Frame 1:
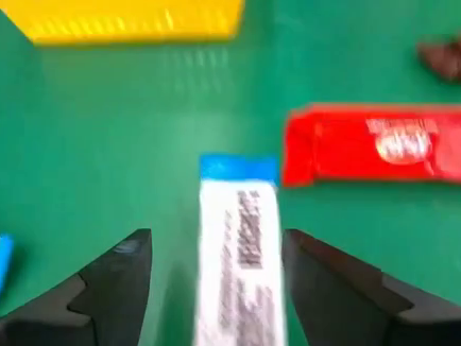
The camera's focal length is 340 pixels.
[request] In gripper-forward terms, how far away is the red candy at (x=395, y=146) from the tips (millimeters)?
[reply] 41
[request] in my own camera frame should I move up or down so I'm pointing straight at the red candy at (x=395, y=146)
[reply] up
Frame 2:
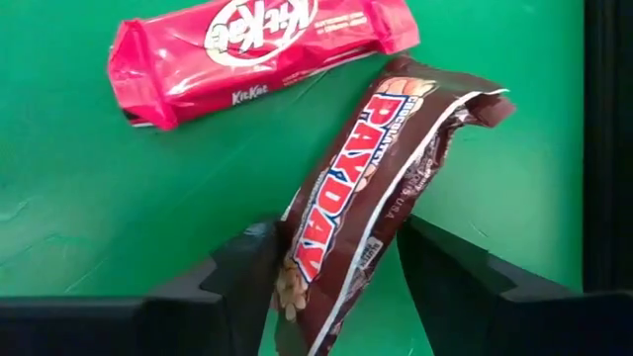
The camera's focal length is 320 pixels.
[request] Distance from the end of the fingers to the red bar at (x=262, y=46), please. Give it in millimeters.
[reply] 64
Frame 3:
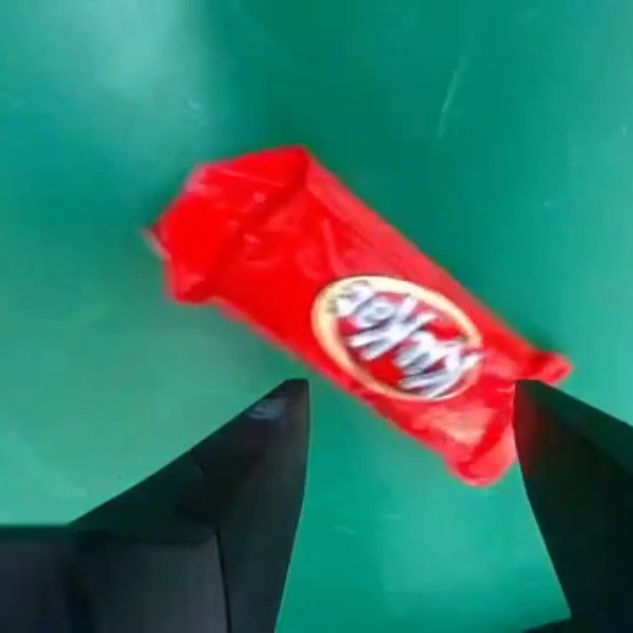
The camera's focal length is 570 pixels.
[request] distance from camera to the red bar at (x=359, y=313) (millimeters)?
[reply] 119
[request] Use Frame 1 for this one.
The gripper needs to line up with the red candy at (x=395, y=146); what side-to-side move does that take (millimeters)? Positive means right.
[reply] +73
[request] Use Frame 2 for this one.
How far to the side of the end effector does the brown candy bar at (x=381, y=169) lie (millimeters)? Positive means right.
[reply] +6
